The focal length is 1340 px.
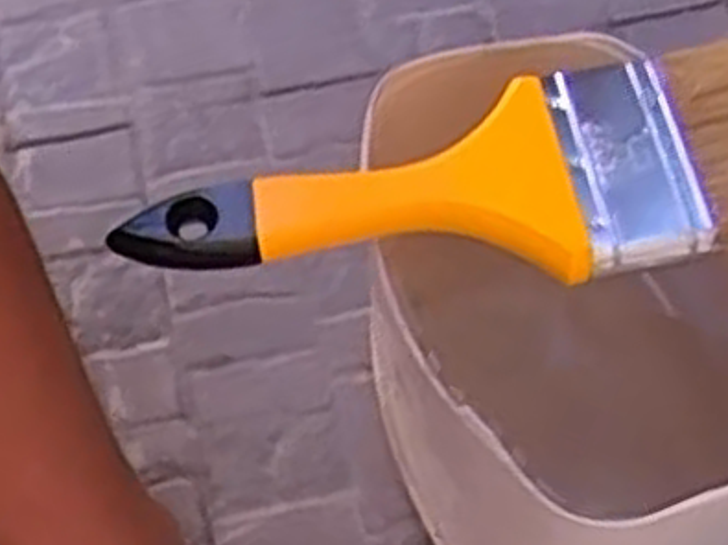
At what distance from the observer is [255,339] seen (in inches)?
23.39

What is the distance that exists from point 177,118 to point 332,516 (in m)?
0.23

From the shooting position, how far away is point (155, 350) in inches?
23.43

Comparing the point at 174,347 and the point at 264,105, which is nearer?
the point at 174,347

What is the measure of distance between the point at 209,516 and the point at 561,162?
0.759 ft

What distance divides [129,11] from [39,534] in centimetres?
37.6

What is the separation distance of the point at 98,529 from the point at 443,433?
10.8 cm

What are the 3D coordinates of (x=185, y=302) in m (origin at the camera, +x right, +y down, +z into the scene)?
(-0.081, 0.014, 0.602)

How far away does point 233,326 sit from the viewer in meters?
0.60

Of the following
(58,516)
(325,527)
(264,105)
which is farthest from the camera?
(264,105)

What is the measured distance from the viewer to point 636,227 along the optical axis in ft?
1.33

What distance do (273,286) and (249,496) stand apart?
100 millimetres

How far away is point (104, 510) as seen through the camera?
1.299ft

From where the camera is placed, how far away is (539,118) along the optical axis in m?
0.42

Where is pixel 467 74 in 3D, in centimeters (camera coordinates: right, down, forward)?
(3.7, -7.1, 48.1)

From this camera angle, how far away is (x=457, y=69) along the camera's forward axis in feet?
1.58

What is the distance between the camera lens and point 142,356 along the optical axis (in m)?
0.60

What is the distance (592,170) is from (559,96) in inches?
1.06

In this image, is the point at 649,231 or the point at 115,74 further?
the point at 115,74

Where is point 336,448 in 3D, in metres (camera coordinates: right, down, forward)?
(-0.012, 0.075, 0.575)

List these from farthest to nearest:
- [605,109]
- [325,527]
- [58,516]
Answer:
[325,527] > [605,109] > [58,516]

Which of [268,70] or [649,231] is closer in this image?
[649,231]

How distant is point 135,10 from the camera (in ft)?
2.29
